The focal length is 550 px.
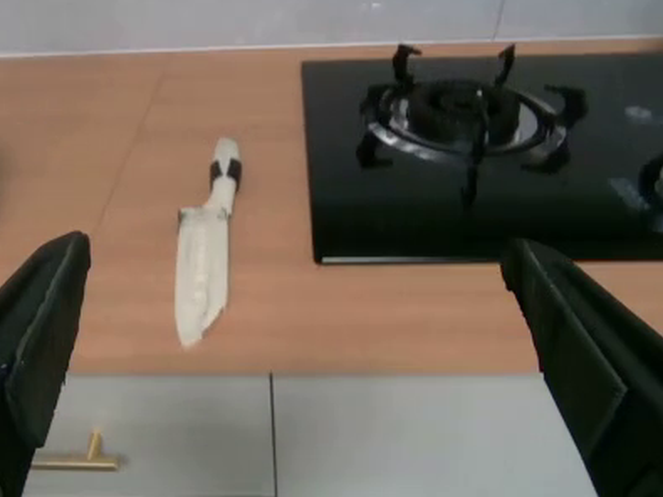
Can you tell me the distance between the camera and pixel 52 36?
0.791 meters

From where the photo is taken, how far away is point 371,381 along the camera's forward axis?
1.270 feet

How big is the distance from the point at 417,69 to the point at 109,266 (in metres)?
0.463

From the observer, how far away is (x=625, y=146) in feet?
1.921

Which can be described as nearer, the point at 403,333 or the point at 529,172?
the point at 403,333

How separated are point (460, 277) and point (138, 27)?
63.6 cm

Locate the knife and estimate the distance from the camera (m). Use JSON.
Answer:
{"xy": [207, 264], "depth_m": 0.409}

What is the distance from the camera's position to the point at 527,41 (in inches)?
34.02

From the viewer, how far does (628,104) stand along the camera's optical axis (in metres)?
0.654

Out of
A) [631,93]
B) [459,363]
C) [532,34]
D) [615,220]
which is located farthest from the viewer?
[532,34]

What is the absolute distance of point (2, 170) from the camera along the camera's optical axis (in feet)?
1.624

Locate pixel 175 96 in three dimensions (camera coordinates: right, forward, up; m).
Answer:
(-0.181, 0.623, 0.176)

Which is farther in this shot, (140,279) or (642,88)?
(642,88)

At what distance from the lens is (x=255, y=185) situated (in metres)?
0.502

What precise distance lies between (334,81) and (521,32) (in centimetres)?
37.6

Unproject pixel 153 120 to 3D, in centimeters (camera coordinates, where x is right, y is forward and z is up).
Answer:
(-19.4, 58.1, 13.9)

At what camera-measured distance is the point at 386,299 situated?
0.414 m

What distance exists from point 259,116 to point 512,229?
0.286 metres
